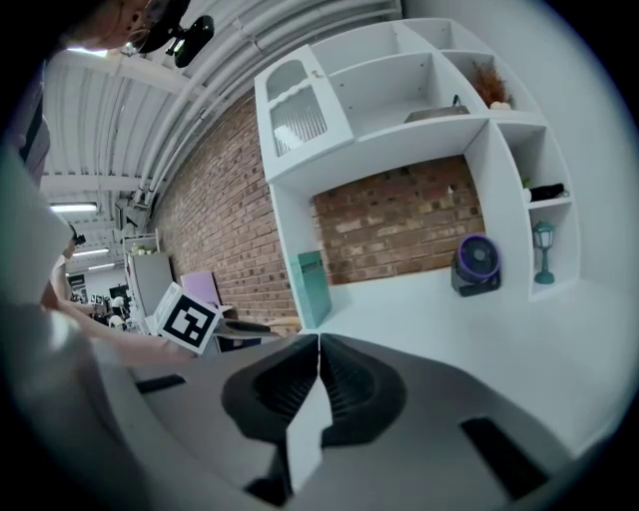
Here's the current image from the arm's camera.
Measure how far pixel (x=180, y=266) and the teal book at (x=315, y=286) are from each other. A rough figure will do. Approx. 2044 mm.
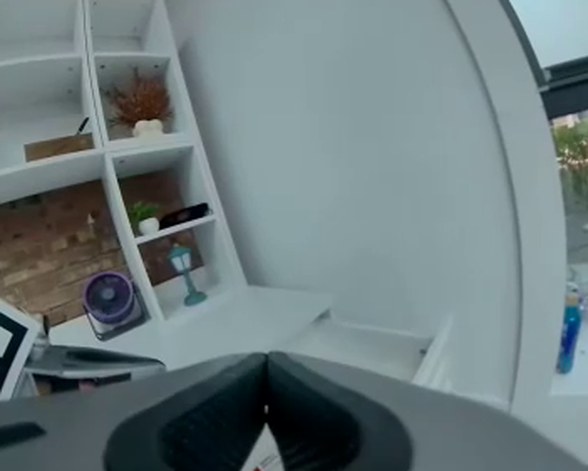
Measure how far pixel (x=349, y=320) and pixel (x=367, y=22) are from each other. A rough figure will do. Approx. 797 mm.
